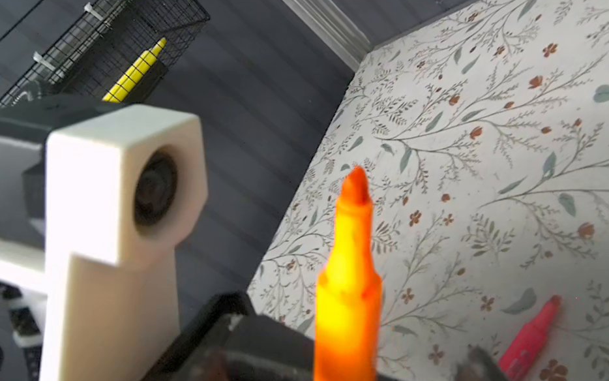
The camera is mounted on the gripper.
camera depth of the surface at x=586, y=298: 27.9 centimetres
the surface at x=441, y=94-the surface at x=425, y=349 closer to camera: The surface at x=425, y=349
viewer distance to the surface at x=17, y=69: 57.4 centimetres
